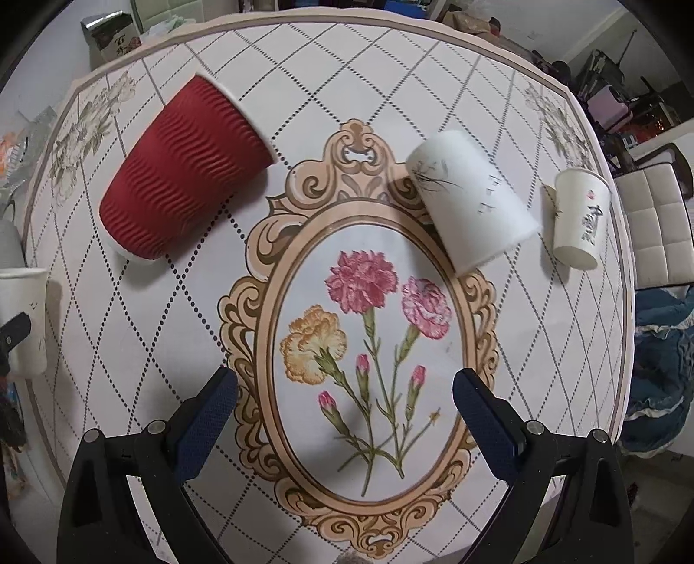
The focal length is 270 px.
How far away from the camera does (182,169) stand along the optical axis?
111mm

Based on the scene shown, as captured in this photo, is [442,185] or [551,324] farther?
[551,324]

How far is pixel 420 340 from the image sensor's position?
7.45 inches

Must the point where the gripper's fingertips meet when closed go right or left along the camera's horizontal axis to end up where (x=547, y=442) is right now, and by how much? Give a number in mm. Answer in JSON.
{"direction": "right", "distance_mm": 61}

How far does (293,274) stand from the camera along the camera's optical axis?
0.18 meters

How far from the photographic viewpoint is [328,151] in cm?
18.7

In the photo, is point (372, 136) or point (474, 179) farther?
point (372, 136)

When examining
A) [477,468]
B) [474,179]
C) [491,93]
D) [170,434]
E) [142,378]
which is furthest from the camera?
[491,93]

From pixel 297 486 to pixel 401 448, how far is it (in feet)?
0.29

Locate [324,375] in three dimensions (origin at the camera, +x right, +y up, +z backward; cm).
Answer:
(-1.5, -5.6, -17.9)

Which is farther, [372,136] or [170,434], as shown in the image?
[372,136]

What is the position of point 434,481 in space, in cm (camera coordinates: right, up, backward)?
(7.9, -16.6, -18.5)

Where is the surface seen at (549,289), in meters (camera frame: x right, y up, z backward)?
(0.205, 0.006, -0.210)

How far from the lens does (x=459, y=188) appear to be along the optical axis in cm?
14.2

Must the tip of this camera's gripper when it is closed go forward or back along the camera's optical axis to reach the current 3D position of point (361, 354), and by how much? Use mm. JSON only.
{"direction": "forward", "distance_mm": 53}

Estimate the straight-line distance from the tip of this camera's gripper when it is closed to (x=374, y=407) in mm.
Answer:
72

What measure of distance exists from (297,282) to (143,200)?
11.4 centimetres

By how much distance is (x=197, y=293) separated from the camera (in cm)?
17.0

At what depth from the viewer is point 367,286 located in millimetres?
186

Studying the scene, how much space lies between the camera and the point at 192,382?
0.542 feet

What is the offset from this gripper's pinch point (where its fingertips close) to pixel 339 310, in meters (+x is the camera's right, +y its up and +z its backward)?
(-0.005, 0.026, -0.053)

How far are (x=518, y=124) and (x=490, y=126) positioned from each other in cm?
5.6

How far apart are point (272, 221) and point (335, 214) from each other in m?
0.04

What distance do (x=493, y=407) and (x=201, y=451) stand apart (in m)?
0.10

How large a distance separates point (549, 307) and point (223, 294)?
0.29 meters

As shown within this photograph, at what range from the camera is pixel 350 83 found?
0.635ft

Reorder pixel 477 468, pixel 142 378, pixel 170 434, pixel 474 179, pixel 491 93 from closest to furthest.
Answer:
pixel 170 434 → pixel 474 179 → pixel 142 378 → pixel 477 468 → pixel 491 93
